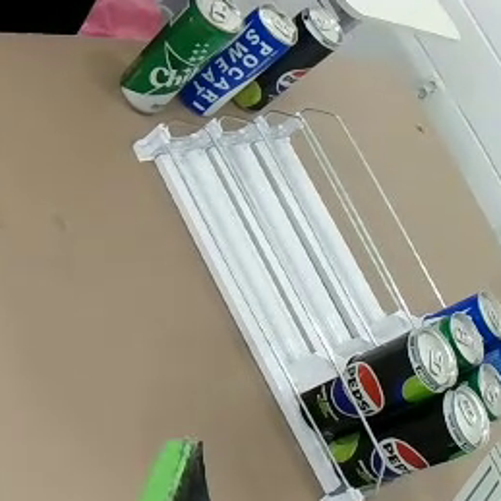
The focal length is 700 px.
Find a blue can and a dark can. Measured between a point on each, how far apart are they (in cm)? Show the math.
Blue can: at (265, 35), depth ≈ 66.6 cm
Dark can: at (318, 26), depth ≈ 70.6 cm
Offset across the image ≈ 5.7 cm
Depth offset = 70.6 − 66.6 = 4.0 cm
Distance = √(offset across the image² + depth offset²) = √(5.7² + 4.0²) = 7.0 cm
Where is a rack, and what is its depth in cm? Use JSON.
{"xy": [304, 281], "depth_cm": 70.3}
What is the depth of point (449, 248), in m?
1.000
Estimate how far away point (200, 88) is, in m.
0.706
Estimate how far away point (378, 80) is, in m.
1.096
